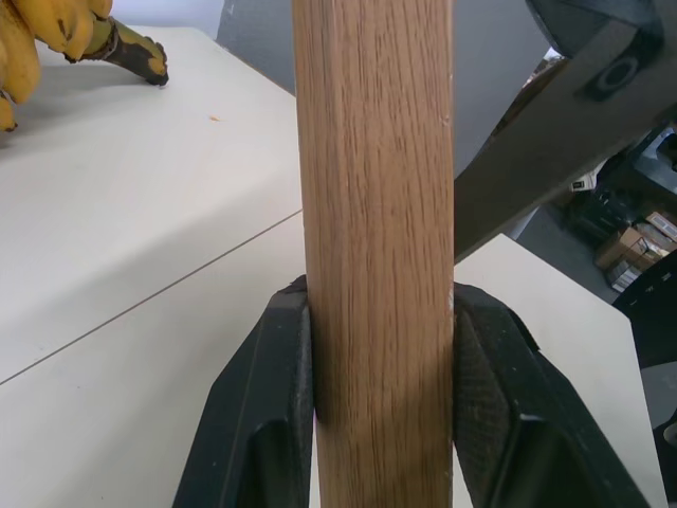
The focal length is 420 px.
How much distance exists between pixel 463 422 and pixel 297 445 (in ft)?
0.107

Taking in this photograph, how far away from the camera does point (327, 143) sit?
0.079m

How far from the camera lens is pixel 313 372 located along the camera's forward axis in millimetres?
85

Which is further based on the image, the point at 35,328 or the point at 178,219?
the point at 178,219

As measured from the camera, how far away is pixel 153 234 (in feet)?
0.985

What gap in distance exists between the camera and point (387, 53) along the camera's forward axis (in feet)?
0.256

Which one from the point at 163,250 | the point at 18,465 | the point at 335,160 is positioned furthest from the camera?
the point at 163,250

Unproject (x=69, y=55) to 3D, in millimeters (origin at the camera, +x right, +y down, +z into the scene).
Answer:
(-190, -143, 294)

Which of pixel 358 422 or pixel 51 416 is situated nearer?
pixel 358 422

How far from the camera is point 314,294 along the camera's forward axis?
0.084 meters

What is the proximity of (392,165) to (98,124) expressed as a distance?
0.373m

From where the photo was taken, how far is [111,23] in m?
0.357

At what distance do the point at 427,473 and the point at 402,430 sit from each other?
0.011 m

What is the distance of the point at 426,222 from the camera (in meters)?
0.079

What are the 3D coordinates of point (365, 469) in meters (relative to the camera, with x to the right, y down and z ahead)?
(0.005, 0.041, 0.080)

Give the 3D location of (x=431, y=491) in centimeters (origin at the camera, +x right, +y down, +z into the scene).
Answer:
(1.8, 4.6, 8.1)

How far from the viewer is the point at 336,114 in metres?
0.078

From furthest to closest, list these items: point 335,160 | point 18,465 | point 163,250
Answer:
point 163,250 > point 18,465 > point 335,160

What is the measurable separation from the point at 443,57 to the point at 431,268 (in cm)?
4.0

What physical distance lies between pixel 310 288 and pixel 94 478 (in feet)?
0.545

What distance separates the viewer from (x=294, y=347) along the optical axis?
71 millimetres

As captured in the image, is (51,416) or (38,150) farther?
(38,150)

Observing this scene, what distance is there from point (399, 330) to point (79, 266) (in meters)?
0.247
